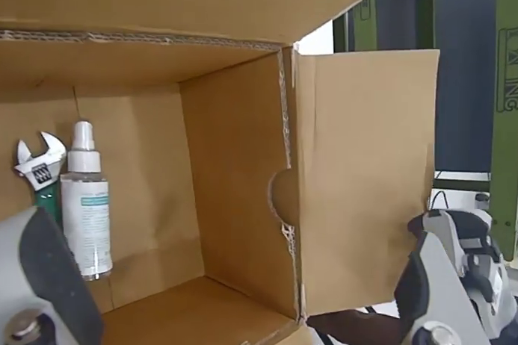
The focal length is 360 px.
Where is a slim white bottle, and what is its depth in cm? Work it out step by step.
Pixel: (84, 183)
Opposite edges: (80, 121), (89, 279)
Size in the image = √((89 − 80)² + (279 − 121)²) = 158 px
True size ≈ 13.9 cm
Distance = focal length × true size ÷ size in the image = 360 × 13.9 ÷ 158 = 31.7 cm
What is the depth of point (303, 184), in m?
0.295
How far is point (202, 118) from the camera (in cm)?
36.7
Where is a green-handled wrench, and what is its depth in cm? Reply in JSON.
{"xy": [40, 169], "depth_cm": 30.7}
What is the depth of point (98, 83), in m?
0.319
